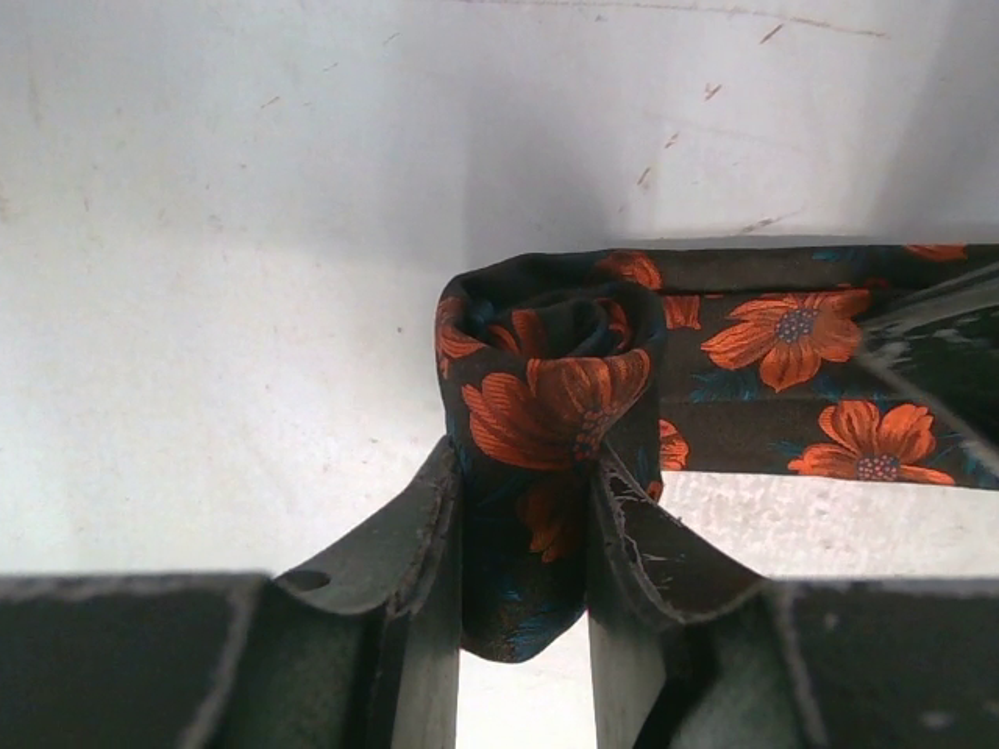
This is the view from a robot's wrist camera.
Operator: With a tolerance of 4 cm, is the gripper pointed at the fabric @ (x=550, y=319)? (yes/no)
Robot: Yes.
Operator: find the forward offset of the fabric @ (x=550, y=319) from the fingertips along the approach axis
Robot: 0.8 in forward.
